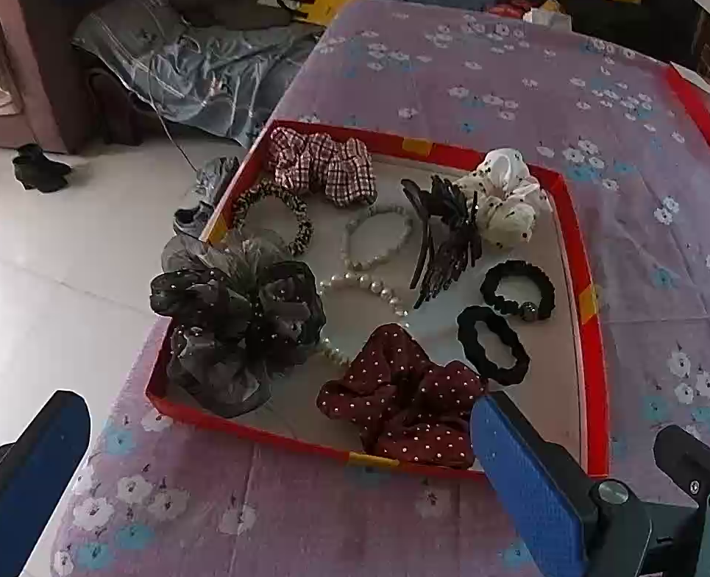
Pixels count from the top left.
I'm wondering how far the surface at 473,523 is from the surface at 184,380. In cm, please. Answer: The distance is about 17.8 centimeters.
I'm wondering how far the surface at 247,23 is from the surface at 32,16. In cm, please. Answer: The distance is about 80.2 centimeters.
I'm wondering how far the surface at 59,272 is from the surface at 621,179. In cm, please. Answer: The distance is about 150.0 centimeters.
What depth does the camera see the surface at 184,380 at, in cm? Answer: Approximately 21.7 centimeters.
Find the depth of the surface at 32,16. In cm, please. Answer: 105.8 centimeters, roughly.
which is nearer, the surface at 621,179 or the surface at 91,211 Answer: That would be the surface at 621,179.
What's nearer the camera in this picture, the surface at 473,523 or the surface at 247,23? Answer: The surface at 473,523 is nearer.
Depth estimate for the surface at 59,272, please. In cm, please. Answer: Estimated at 124.9 centimeters.
